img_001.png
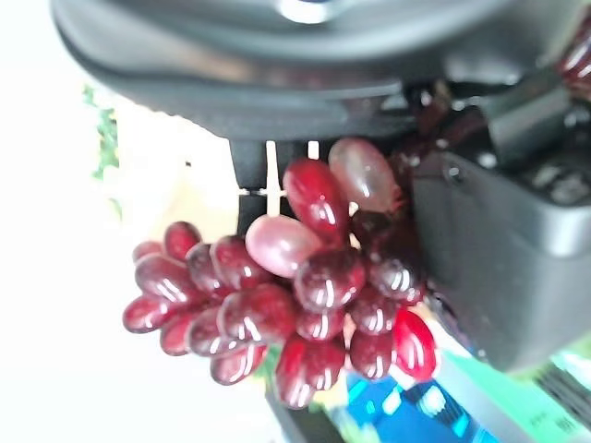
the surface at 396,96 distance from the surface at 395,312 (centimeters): 6
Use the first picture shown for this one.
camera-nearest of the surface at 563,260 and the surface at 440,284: surface at 563,260
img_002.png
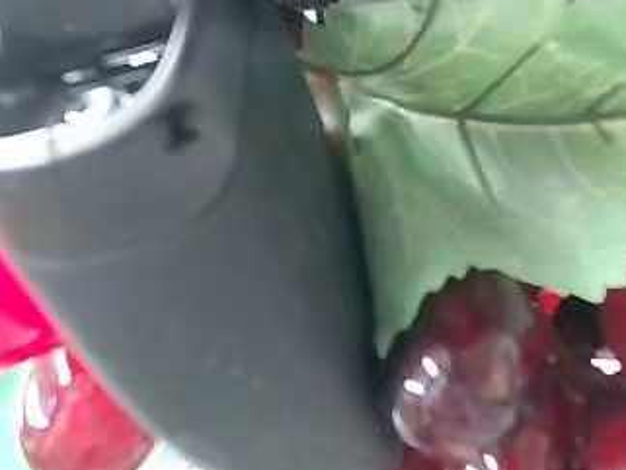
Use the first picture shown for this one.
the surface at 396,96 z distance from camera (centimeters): 6
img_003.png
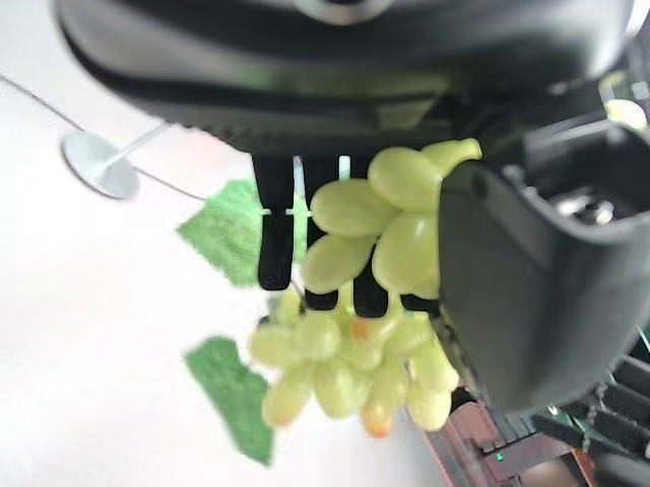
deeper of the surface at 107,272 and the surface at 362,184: surface at 107,272
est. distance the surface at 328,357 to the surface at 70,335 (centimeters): 82
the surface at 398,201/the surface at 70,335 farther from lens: surface at 70,335
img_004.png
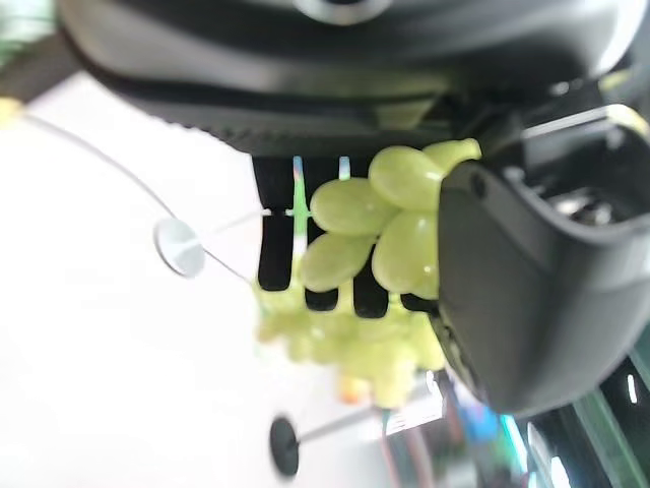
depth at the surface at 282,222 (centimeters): 14
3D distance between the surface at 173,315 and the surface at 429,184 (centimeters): 64
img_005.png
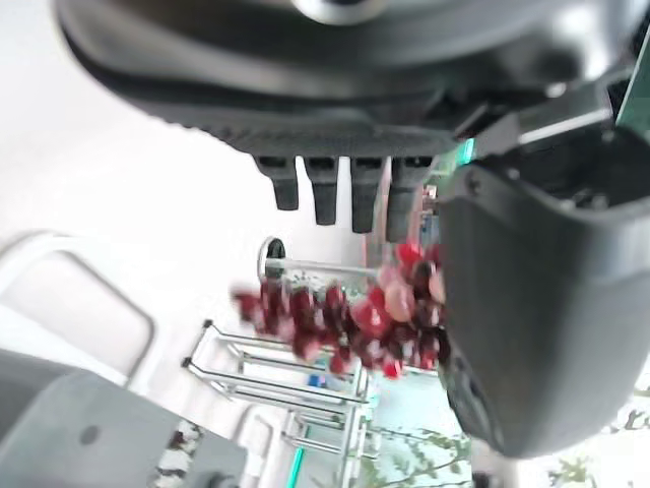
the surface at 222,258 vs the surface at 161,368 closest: surface at 161,368
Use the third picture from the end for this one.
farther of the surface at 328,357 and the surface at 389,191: surface at 328,357
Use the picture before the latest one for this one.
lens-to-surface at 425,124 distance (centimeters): 6
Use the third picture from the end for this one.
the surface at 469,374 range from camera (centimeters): 7
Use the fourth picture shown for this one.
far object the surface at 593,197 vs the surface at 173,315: surface at 173,315
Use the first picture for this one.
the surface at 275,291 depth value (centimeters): 9
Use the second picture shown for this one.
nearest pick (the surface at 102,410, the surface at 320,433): surface at 320,433
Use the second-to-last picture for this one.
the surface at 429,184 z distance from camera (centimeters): 8
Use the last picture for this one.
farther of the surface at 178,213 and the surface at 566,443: surface at 178,213
